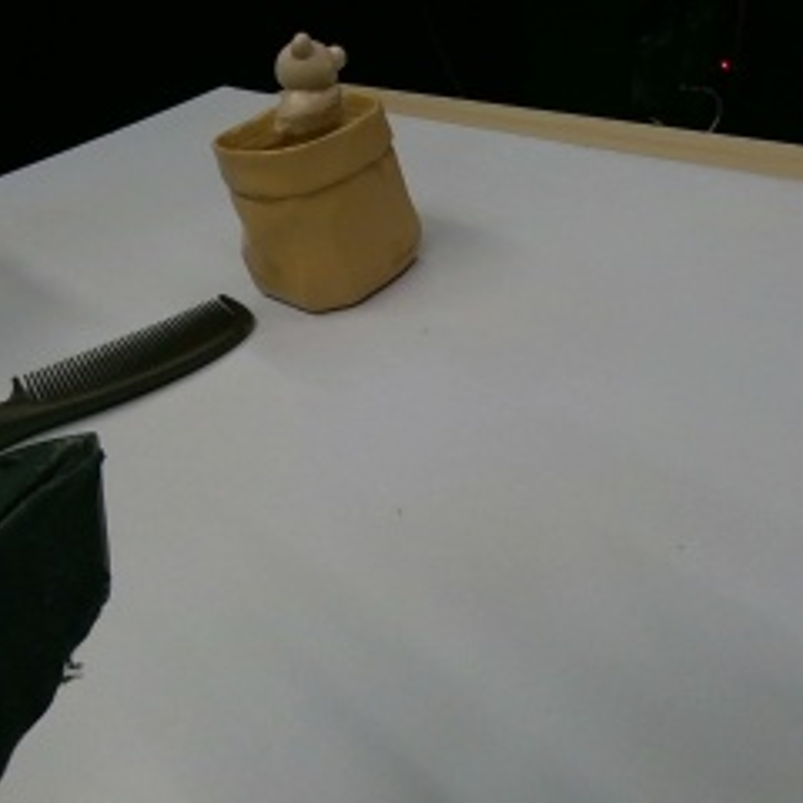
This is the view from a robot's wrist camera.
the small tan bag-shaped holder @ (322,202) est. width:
7.5 centimeters.
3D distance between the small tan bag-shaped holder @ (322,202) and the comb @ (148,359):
10.1 centimeters.
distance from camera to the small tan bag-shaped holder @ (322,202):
30.1 centimeters.
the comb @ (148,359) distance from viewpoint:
31.6 centimeters.
